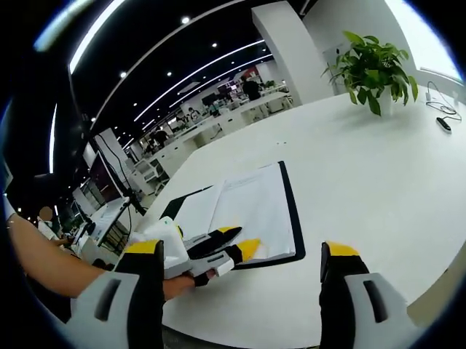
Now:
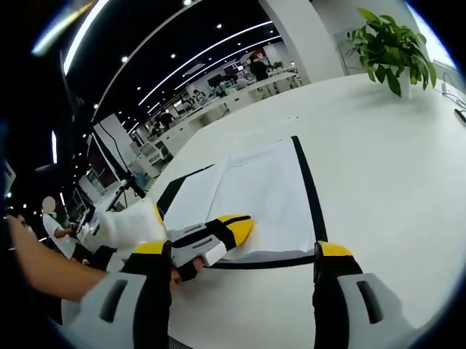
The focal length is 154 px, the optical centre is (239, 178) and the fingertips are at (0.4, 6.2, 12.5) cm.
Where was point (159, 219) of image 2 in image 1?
[181, 237]
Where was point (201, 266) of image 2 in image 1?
[212, 275]
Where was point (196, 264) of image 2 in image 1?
[208, 274]
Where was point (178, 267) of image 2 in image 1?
[194, 277]
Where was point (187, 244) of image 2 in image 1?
[201, 257]
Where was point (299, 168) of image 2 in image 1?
[284, 189]
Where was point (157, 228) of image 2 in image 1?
[181, 246]
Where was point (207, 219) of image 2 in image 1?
[209, 233]
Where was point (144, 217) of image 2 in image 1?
[171, 237]
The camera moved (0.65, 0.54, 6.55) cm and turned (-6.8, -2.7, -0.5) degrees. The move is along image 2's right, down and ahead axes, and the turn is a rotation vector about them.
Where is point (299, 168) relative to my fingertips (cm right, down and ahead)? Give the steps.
Same point in image 1: (284, 189)
Lens distortion: small
Without the rotation = (284, 189) rotated by (6.8, 2.7, 0.5) degrees = (292, 171)
Disparity in x = 292 − 299 = -7 px, too small to triangulate
Depth by eye ≈ 26.5 cm
Right of the camera ≈ 11.0 cm
Down from the camera ≈ -1.9 cm
Offset = (right, down, depth) − fingertips = (11.0, -1.9, 26.5) − (0.4, 6.2, 12.5) = (10.6, -8.1, 14.0) cm
Is that point where the fingertips would close? no
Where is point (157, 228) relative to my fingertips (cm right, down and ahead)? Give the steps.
Same point in image 1: (181, 246)
Lens distortion: too large to triangulate
Depth by eye ≈ 13.8 cm
Right of the camera ≈ -8.5 cm
Down from the camera ≈ 5.2 cm
Offset = (right, down, depth) − fingertips = (-8.5, 5.2, 13.8) − (0.4, 6.2, 12.5) = (-8.9, -1.0, 1.3) cm
Is that point where the fingertips would close? no
